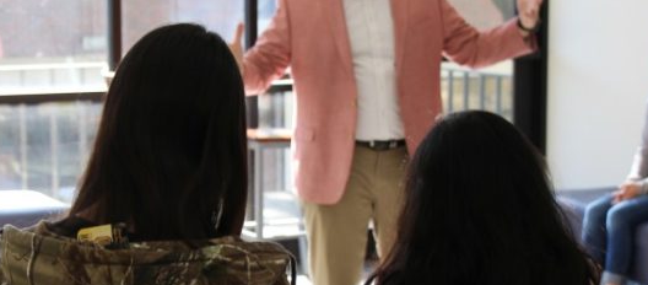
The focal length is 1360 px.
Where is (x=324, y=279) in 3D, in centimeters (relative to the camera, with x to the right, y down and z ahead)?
(0, 46, 454)

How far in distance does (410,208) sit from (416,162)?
0.07 m

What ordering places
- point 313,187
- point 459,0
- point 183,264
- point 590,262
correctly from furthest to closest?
1. point 459,0
2. point 313,187
3. point 590,262
4. point 183,264

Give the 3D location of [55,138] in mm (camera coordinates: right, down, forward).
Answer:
(-1378, -21, 6893)

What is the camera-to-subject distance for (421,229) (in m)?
2.10

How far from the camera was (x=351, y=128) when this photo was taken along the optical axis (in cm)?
448

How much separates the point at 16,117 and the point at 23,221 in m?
0.89

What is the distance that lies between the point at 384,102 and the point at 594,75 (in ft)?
9.71

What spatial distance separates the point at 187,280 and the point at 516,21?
9.80 feet

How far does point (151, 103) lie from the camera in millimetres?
1868

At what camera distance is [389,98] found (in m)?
4.52

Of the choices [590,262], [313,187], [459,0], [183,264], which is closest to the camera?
[183,264]

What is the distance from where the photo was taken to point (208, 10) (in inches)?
281

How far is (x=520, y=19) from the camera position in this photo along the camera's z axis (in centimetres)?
455

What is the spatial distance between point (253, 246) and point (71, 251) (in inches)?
9.9

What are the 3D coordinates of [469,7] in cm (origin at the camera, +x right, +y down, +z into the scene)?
(72, -67, 685)

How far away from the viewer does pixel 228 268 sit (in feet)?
6.09

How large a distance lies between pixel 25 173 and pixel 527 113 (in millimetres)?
2818

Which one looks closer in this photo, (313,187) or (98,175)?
(98,175)

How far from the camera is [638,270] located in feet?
19.6

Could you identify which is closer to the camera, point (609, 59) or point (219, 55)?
point (219, 55)

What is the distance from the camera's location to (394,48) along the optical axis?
4.56 m

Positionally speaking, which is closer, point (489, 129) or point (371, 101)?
point (489, 129)
